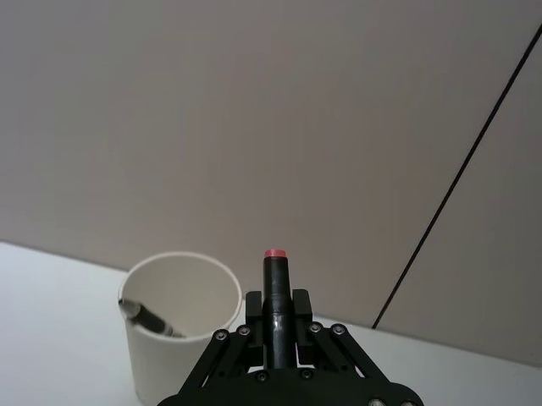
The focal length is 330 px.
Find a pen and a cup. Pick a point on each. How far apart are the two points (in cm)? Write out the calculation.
Pen: pixel (273, 284), depth ≈ 16.8 cm
Cup: pixel (173, 342), depth ≈ 21.7 cm
Offset in the image plane ≈ 8.2 cm
Depth offset = 21.7 - 16.8 = 4.9 cm
Distance = sqrt(offset in the image plane^2 + depth offset^2) = sqrt(8.2^2 + 4.9^2) = 9.6 cm
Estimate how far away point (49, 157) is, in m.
0.35
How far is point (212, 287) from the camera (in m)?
0.29
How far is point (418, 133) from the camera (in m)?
0.29
